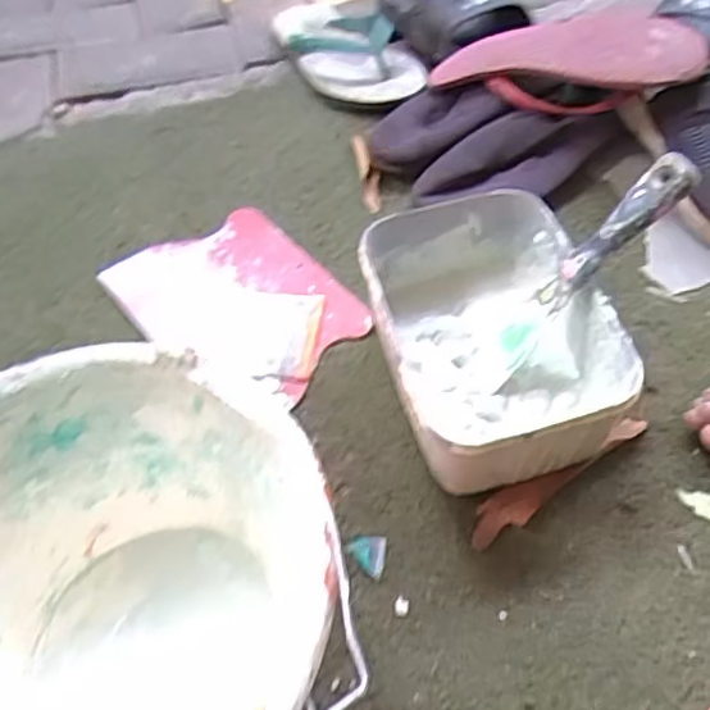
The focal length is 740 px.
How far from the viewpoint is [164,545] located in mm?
491

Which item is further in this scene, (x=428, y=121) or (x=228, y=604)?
(x=428, y=121)

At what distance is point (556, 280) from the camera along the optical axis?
0.494 meters

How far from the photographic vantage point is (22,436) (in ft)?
1.341

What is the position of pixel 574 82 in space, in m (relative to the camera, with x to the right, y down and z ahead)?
(0.188, -0.233, 0.635)

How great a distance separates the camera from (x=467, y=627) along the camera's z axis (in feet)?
1.482

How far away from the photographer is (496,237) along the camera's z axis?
0.566m

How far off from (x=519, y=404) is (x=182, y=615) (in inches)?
10.11

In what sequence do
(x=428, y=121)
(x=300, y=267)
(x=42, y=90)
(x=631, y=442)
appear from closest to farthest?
(x=631, y=442) < (x=300, y=267) < (x=428, y=121) < (x=42, y=90)

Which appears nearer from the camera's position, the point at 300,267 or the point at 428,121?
the point at 300,267

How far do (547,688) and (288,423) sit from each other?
0.737 ft

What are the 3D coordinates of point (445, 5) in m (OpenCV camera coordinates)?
(0.093, -0.358, 0.761)

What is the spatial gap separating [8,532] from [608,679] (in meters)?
0.358

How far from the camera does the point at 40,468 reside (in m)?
0.426

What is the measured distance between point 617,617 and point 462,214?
0.291 m

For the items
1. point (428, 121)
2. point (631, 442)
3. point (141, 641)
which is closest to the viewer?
point (141, 641)

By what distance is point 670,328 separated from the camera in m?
0.565

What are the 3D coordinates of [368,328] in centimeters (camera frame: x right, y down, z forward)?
(1.1, -2.1, 58.0)

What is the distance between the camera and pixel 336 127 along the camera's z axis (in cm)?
72.1

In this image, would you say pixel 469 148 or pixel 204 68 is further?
pixel 204 68

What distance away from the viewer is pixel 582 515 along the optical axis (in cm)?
48.6

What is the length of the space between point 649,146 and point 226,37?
501 mm

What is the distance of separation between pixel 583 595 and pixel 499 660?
0.067m
